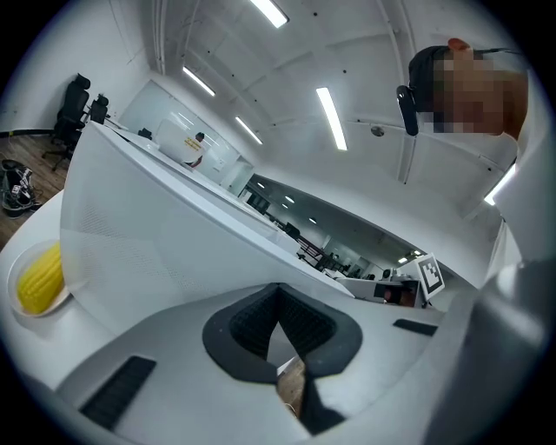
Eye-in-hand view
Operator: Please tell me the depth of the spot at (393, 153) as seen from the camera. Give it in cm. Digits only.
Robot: 223.2
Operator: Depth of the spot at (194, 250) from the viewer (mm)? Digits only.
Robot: 88
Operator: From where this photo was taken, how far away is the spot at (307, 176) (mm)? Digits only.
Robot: 4138
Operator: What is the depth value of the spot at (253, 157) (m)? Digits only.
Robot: 5.468
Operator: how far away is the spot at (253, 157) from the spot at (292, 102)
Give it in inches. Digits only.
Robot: 118.0
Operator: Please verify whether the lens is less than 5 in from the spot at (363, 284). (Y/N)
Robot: N
